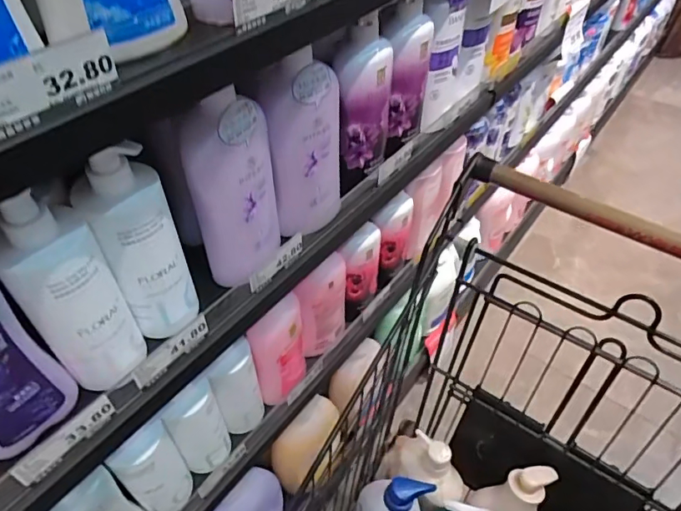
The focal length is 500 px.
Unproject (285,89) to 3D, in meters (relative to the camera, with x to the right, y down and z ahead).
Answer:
(-0.058, -0.175, 0.525)

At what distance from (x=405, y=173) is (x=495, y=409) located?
375 millimetres

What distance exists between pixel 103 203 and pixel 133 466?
353mm

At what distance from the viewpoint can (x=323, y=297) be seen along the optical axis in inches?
31.53

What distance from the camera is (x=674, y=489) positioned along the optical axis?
1.128 meters

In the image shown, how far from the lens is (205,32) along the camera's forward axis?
38.7 centimetres

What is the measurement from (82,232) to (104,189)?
0.041 m

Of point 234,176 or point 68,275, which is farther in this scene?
point 234,176

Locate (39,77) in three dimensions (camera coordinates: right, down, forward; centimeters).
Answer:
(-17.6, -10.4, 29.2)

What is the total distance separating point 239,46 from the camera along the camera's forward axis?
0.389 m

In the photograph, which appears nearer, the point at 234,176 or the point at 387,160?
the point at 234,176

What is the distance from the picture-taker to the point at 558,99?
151.5cm

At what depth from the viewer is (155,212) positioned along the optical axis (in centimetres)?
44.9

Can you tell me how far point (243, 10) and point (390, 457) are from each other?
2.068 feet

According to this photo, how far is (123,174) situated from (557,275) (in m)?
1.572

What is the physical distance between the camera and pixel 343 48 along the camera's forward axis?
23.44 inches

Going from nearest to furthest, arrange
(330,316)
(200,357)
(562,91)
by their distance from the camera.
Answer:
(200,357), (330,316), (562,91)

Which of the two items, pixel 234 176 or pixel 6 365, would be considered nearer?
pixel 6 365

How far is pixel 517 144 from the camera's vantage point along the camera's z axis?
1395 millimetres

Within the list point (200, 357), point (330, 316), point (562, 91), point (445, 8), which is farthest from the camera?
point (562, 91)

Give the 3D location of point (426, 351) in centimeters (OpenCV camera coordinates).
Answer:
(22.4, 25.0, 130.5)

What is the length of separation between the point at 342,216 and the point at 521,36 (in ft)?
1.999

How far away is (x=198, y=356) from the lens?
556mm
